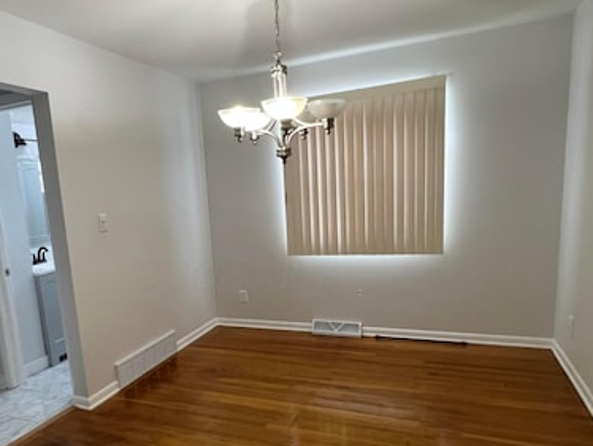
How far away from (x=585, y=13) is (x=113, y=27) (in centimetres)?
298

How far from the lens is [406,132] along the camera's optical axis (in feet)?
13.0

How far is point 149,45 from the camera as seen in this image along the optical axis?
128 inches

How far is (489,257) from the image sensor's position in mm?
3930

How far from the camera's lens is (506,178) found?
3.84m

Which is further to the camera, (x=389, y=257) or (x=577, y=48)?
(x=389, y=257)

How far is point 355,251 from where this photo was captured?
417 centimetres

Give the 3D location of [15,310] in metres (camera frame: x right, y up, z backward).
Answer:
(-2.24, -0.69, -3.28)

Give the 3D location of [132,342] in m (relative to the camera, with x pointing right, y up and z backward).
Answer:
(-1.31, -0.95, -3.36)

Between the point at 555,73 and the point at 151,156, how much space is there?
3102 millimetres

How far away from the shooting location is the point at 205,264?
179 inches

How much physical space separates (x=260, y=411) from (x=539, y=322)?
2434 millimetres

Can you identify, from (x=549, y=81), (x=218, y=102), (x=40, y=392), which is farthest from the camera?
(x=218, y=102)

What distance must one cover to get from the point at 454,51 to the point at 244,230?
7.56ft

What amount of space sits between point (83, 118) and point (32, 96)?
34cm

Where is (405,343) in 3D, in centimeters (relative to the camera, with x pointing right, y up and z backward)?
(93, -108, -404)

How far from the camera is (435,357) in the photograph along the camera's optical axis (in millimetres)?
3700

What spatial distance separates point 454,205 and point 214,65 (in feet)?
7.60

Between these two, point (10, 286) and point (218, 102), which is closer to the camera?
point (10, 286)

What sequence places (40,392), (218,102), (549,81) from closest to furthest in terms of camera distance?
(40,392) < (549,81) < (218,102)

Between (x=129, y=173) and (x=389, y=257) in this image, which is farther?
(x=389, y=257)

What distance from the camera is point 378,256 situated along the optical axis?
13.7ft

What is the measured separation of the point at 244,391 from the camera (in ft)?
10.3
